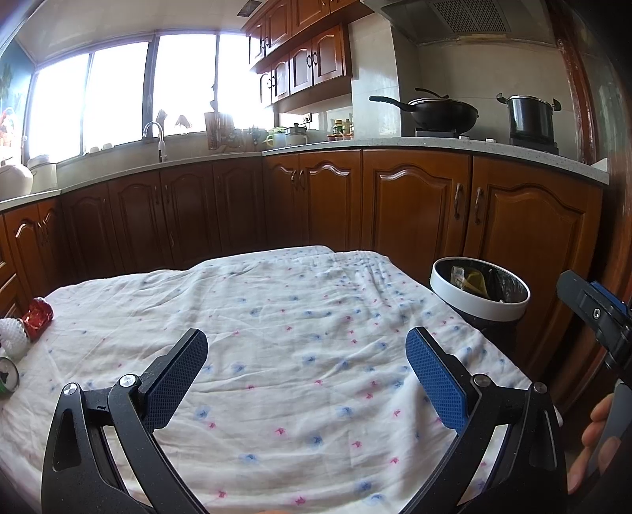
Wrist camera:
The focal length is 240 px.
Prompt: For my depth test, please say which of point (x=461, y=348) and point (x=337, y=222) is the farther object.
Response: point (x=337, y=222)

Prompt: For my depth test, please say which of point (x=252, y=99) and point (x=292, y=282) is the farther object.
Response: point (x=252, y=99)

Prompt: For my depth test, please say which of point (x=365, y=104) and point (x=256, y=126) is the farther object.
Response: point (x=256, y=126)

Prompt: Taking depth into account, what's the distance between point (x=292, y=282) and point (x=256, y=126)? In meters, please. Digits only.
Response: 1.949

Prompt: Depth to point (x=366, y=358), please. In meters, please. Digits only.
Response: 0.248

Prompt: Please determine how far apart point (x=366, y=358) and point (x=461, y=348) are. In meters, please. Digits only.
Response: 0.121

